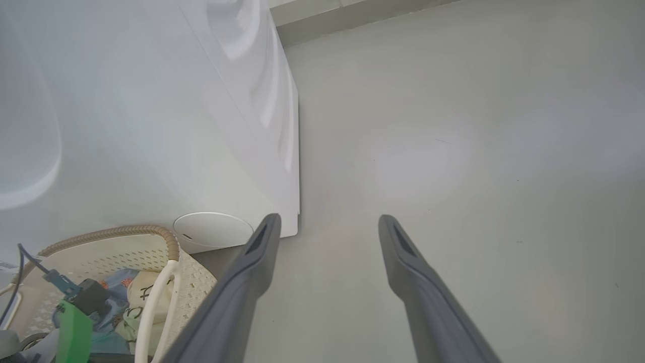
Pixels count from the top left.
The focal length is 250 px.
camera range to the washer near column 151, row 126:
21.6 cm
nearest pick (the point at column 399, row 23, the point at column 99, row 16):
the point at column 99, row 16
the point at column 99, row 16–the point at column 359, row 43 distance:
76.7 cm
